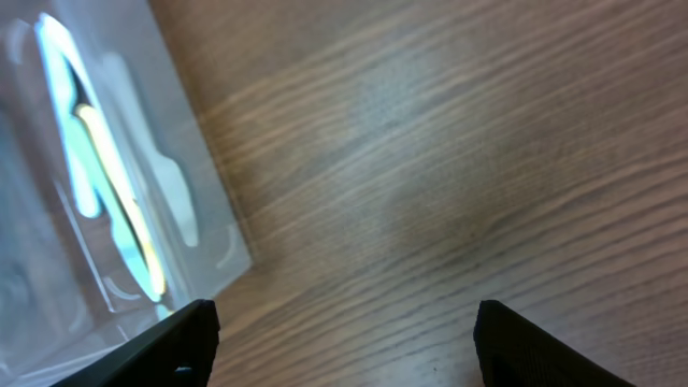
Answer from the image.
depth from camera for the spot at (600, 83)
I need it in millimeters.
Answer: It's roughly 214 millimeters from the lens.
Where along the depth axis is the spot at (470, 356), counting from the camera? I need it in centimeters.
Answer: I'd estimate 25.1 centimeters.
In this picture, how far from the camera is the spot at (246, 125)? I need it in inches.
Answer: Close to 10.8 inches.
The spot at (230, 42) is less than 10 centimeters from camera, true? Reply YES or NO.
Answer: NO
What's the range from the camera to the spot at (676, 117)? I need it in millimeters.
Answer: Close to 207 millimeters.
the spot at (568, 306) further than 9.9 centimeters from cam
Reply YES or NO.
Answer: YES
